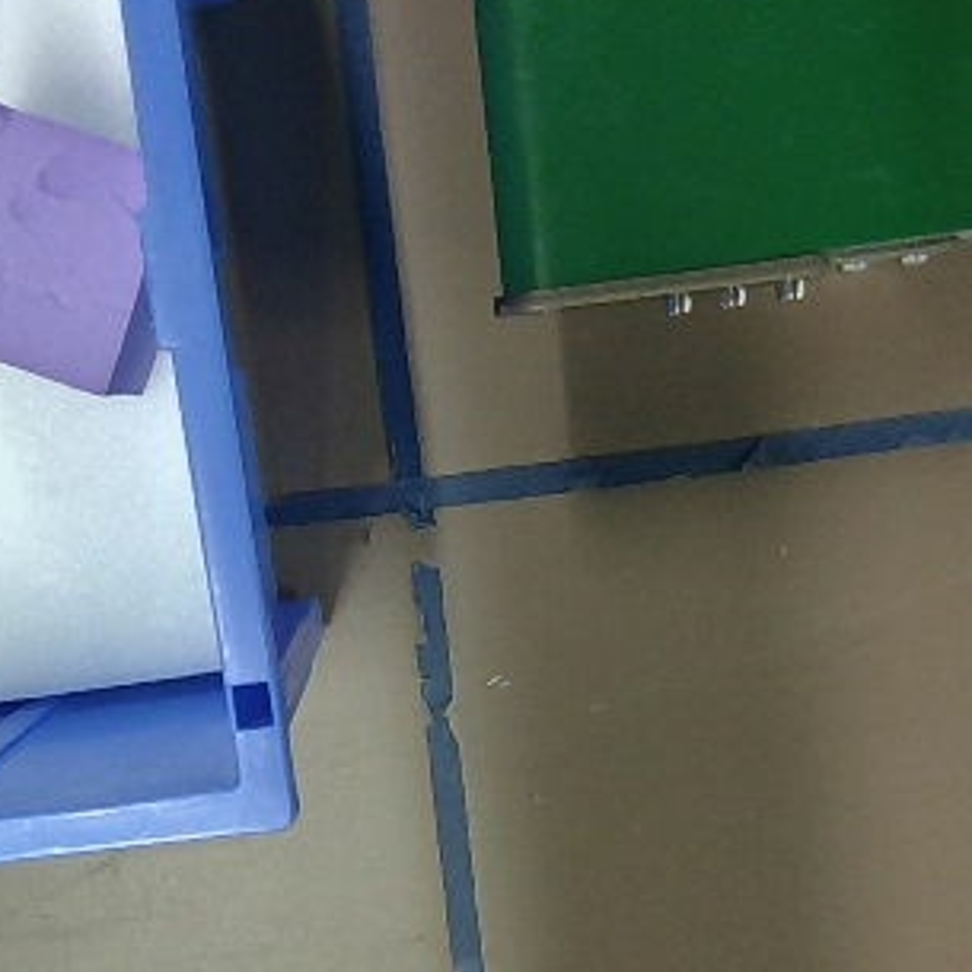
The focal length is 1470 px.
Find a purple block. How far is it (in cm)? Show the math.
Location: (23, 266)
Edge pixels: (1, 358), (77, 131)
Size in the image = sqrt((77 - 1)^2 + (358 - 131)^2) = 239 px
Physical size ≈ 5.7 cm
Depth = focal length * physical size / size in the image = 1470 * 5.7 / 239 = 35.1 cm
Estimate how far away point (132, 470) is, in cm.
42.6
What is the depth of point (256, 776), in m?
0.33
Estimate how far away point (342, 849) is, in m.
0.47
